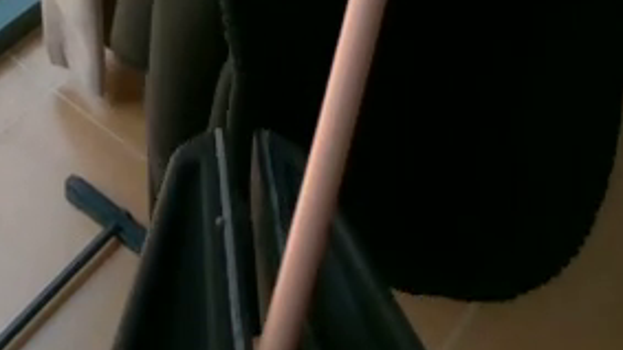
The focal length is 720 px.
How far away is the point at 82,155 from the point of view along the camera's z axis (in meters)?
1.26

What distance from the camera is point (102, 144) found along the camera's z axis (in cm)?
128.2

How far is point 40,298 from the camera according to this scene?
1095 millimetres

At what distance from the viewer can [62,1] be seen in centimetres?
112.0

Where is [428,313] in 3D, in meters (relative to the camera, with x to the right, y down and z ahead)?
(0.182, 0.228, 1.227)

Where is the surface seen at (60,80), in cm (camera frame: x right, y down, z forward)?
(-49.0, -18.6, 134.3)

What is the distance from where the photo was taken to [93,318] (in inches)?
43.35

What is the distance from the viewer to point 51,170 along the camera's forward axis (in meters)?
1.23

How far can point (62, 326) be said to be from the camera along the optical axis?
1.08 metres

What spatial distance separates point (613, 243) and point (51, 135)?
3.374 ft

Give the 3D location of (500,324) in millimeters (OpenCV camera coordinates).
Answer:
(300, 246, 1246)

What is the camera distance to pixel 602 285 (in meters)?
1.33

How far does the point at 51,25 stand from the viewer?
1189 mm

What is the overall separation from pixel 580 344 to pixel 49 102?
1018 millimetres
